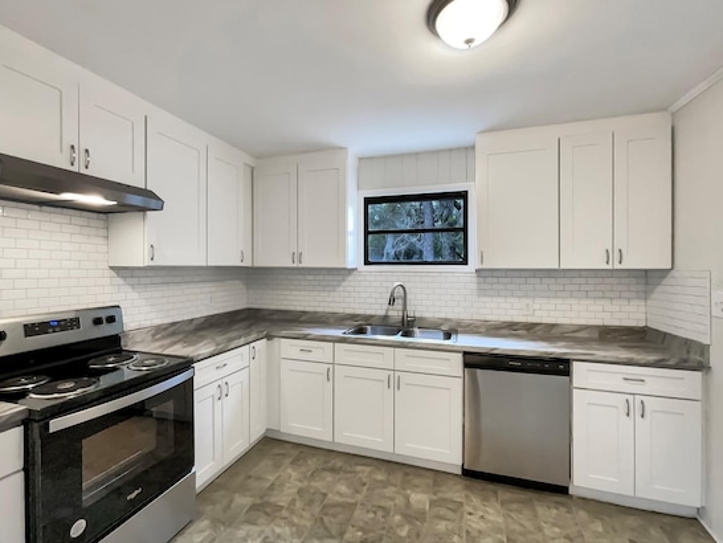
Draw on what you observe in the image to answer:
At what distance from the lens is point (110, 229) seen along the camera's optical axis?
2.27m

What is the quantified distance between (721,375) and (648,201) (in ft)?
3.71

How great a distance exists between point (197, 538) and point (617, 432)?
2.48 meters

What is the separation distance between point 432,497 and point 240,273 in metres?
2.63

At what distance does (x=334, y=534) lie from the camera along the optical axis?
1.93m

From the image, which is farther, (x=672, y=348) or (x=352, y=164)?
(x=352, y=164)

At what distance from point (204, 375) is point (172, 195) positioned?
123 centimetres

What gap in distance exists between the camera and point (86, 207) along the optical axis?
6.69ft

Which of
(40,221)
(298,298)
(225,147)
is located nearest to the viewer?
(40,221)

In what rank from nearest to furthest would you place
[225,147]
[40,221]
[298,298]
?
[40,221], [225,147], [298,298]

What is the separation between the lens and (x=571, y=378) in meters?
2.34

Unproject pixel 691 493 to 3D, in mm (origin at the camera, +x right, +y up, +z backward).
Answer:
(1852, -1253, -2122)

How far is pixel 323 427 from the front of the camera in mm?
2846

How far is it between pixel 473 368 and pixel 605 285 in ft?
4.17

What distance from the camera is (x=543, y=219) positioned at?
273 centimetres

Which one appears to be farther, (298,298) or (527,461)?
(298,298)

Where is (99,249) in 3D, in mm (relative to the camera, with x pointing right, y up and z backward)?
(-1651, 136, -2223)

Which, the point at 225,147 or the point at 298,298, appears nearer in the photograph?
the point at 225,147

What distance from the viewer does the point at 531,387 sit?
7.81 ft

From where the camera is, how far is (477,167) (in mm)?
2873

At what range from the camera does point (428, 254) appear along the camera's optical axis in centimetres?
336

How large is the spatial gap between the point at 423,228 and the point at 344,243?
2.45 feet

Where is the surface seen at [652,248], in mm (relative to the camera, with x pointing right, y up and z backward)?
(1896, 147, -2513)
